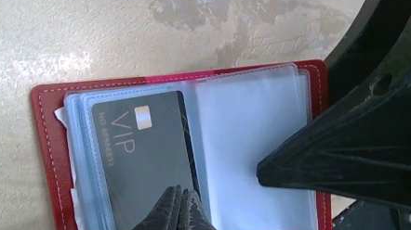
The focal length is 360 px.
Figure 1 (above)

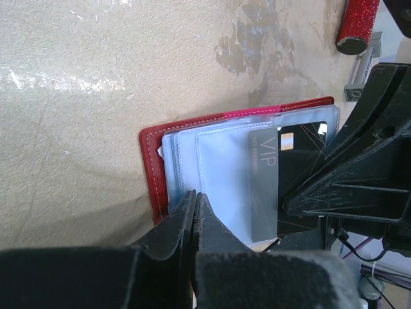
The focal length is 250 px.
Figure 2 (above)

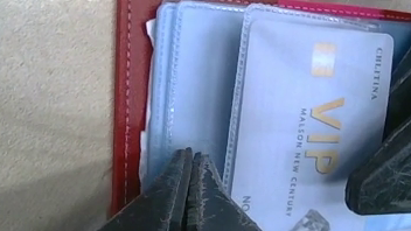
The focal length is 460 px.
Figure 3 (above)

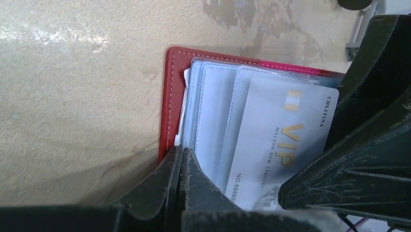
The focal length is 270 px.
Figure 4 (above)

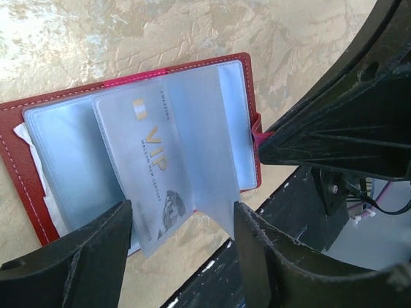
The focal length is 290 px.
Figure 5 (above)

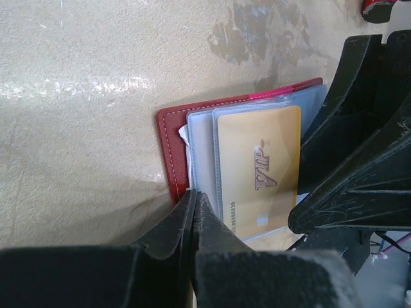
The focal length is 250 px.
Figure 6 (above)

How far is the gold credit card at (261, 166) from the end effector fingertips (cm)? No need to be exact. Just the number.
4
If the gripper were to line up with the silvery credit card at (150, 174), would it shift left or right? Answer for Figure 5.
left
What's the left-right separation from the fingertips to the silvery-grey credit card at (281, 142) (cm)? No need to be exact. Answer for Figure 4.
right: 6
